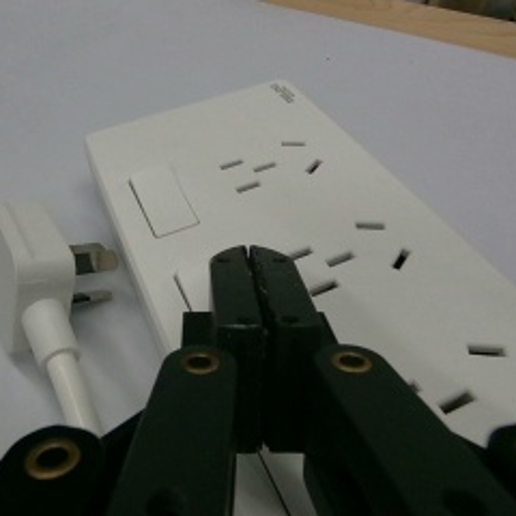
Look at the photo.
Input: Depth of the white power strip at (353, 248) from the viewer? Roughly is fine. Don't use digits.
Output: thirteen centimetres
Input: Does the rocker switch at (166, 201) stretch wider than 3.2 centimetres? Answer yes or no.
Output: no
